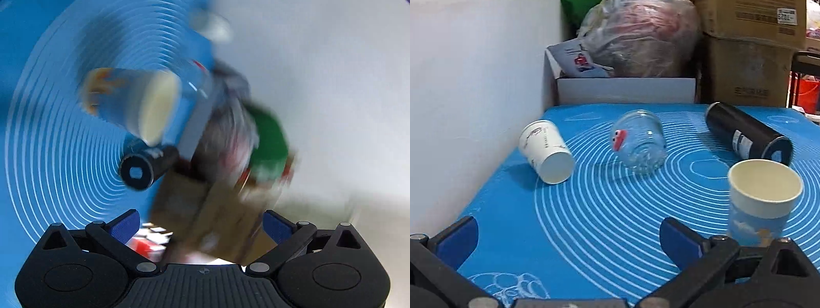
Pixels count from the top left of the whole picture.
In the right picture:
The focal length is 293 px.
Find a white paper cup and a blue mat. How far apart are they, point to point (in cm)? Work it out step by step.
White paper cup: pixel (547, 152), depth ≈ 37.7 cm
Blue mat: pixel (608, 231), depth ≈ 30.3 cm
Gap in the image plane ≈ 10.9 cm
Depth gap = 37.7 − 30.3 = 7.4 cm
Straight-line distance = √(gap in the image plane² + depth gap²) = √(10.9² + 7.4²) = 13.2 cm
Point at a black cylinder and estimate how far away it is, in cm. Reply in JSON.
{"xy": [746, 135], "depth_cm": 37.4}
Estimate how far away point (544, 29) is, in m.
0.715
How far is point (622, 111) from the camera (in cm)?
67.5
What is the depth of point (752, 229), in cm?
19.5
